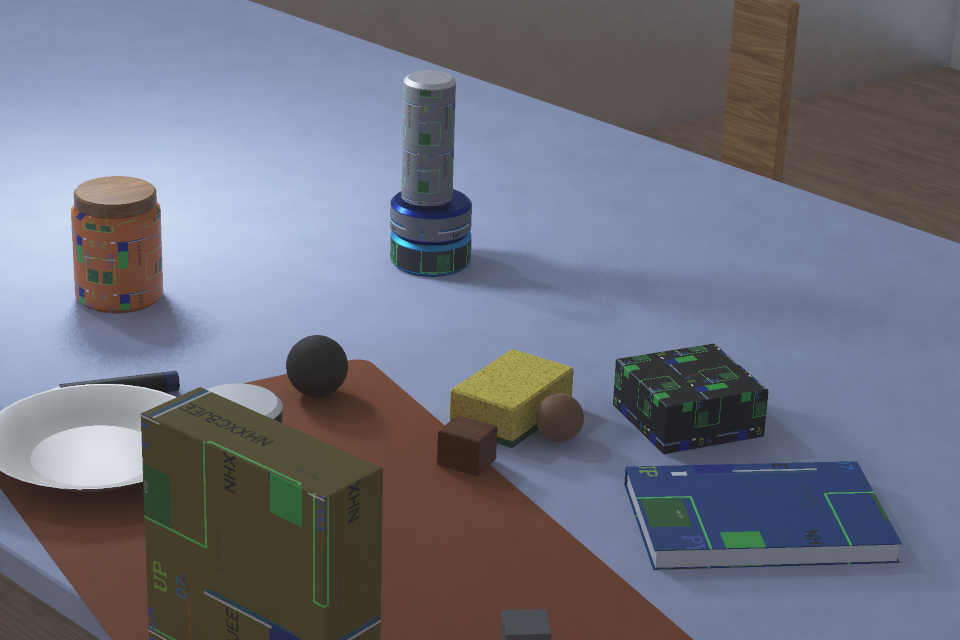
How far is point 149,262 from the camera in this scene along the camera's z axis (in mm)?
2116

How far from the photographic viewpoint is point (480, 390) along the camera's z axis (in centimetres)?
191.2

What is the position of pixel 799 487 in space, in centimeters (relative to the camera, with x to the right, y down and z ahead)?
(26.9, 14.1, 181.4)

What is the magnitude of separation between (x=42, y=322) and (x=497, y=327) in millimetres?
445

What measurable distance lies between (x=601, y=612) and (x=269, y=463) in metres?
0.342

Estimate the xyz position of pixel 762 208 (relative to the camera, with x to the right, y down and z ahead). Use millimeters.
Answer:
(320, -126, 2438)

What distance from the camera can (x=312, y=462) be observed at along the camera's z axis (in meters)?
1.452

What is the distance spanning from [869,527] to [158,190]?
39.56 inches

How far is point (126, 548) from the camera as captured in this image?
172.3 cm

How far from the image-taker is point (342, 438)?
74.97 inches

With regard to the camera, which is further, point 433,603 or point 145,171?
point 145,171

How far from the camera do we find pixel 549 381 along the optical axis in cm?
193.3

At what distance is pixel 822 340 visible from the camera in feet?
6.968

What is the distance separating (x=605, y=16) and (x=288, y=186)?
278.1cm

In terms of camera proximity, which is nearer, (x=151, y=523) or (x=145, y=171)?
(x=151, y=523)

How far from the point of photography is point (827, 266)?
2292 mm

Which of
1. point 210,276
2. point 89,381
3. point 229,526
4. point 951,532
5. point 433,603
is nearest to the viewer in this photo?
point 229,526

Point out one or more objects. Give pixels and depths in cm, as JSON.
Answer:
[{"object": "book", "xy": [759, 515], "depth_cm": 176.9}]
